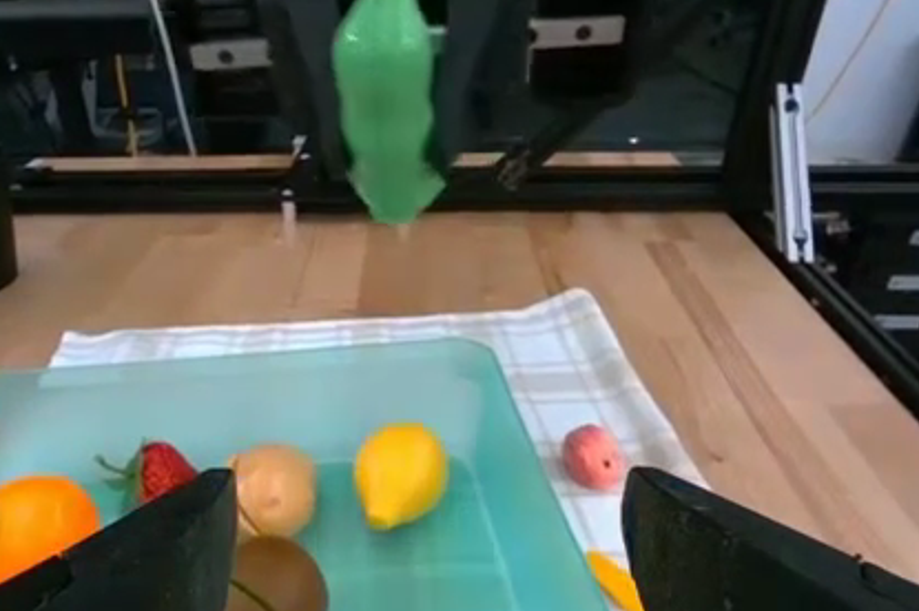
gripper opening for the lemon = 0.042 meters
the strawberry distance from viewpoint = 0.340 meters
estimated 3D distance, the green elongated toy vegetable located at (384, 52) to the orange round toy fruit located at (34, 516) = 0.219 meters
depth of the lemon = 0.321 meters
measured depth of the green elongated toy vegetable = 0.210 meters
